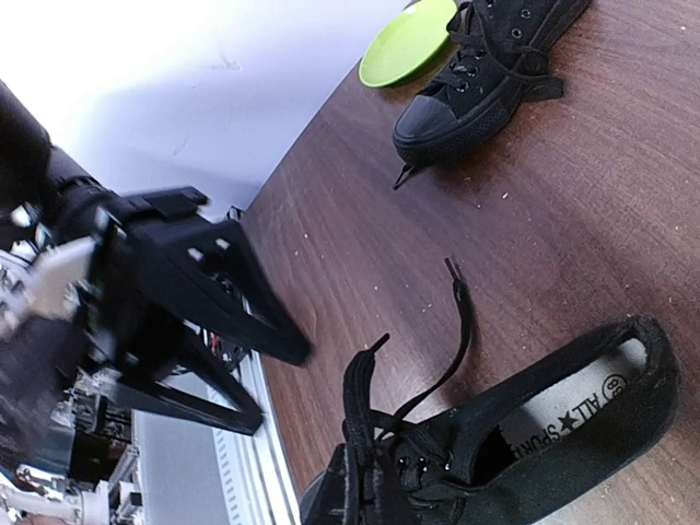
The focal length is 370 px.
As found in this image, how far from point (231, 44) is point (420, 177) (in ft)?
1.261

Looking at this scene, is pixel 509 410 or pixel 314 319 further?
pixel 314 319

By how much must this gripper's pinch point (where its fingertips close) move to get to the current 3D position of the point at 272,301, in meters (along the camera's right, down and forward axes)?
(-0.038, -0.036, 0.070)

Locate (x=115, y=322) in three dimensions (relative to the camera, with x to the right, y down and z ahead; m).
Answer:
(-0.102, 0.026, 0.134)

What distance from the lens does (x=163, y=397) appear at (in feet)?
0.499

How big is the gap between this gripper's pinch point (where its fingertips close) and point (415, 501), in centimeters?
8.8

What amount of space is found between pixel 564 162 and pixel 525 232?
56 mm

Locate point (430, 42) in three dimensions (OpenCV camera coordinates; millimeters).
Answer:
(85, -248, 368)

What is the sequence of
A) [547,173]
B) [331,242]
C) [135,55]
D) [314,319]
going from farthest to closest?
1. [135,55]
2. [331,242]
3. [314,319]
4. [547,173]

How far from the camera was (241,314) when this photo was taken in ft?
0.455

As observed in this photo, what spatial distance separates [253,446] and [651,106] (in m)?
0.457

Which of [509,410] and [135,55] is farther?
[135,55]

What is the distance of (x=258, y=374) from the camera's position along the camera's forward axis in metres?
0.389

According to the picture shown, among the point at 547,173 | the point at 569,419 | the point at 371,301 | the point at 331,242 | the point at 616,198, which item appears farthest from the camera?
the point at 331,242

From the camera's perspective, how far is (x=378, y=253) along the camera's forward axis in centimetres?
31.8

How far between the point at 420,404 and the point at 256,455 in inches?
8.19

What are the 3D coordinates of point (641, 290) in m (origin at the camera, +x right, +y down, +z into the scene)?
(0.151, 0.016, 0.155)

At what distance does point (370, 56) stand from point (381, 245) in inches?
11.21

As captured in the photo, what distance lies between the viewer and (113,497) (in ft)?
2.231

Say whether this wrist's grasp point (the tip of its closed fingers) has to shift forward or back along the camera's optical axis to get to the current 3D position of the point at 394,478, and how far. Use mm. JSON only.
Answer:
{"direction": "back", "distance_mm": 20}

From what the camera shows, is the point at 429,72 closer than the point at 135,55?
Yes

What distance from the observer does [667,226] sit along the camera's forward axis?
152 mm

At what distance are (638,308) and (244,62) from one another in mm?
569

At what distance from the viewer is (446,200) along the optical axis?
281 millimetres

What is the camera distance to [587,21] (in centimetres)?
22.5

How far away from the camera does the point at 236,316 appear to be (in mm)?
137

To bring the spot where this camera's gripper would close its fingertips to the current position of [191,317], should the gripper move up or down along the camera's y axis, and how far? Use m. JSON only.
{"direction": "up", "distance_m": 0.032}
